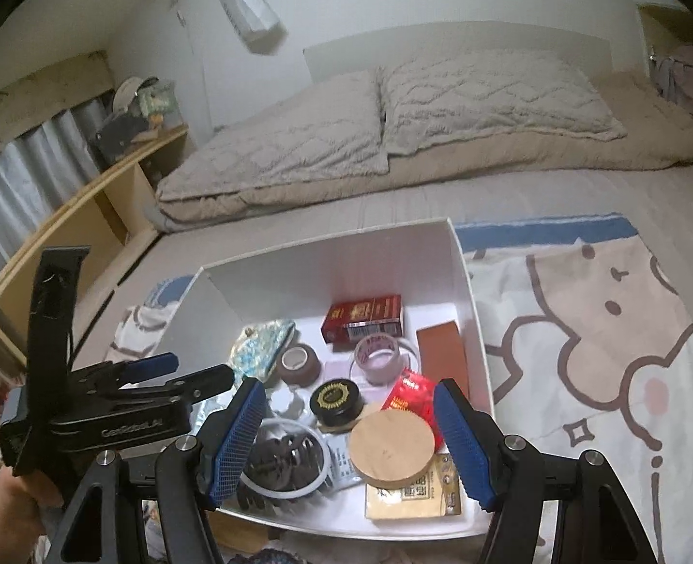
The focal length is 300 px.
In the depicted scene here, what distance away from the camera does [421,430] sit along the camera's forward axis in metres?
0.201

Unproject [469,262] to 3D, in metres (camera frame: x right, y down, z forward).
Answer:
(0.153, -0.026, 0.350)

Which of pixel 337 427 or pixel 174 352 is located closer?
pixel 337 427

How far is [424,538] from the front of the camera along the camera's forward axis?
94 mm

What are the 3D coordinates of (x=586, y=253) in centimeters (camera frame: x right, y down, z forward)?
(30.8, -4.5, 29.2)

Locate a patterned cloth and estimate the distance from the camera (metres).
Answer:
[590,360], 0.218 metres

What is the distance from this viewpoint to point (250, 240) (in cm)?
65.7

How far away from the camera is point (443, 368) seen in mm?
260

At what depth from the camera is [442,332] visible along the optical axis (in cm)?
28.9

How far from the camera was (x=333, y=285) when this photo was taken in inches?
13.66

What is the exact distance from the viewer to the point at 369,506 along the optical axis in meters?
0.173

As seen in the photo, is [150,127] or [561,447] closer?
[561,447]

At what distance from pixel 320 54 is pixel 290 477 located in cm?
109.8

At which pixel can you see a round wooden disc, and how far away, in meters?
[392,449], 0.192 meters

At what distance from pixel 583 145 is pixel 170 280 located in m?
1.030

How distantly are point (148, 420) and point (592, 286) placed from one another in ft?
1.420

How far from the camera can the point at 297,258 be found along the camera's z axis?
1.078 ft

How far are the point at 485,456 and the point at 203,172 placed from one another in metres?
0.907
